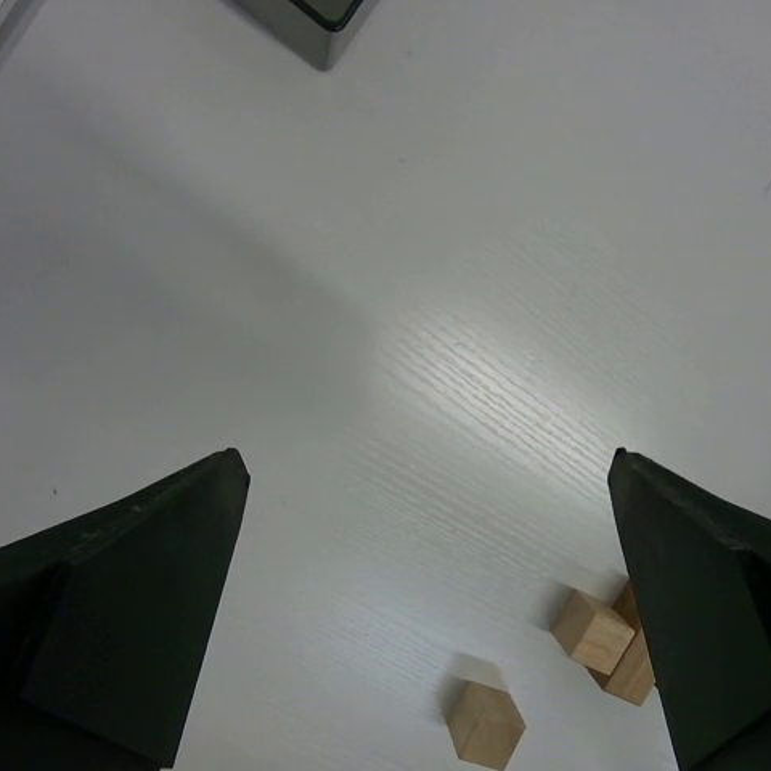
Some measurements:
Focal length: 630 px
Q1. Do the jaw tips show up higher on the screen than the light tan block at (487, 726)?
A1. Yes.

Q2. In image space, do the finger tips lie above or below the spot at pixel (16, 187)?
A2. The finger tips appear below the spot at pixel (16, 187) in the 2D image.

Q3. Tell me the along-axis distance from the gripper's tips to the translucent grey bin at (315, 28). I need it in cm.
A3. Estimated 18 cm.

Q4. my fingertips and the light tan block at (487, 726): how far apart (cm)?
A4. The fingertips are 25 cm from the light tan block at (487, 726).

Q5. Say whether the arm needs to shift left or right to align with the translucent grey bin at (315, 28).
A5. Left.

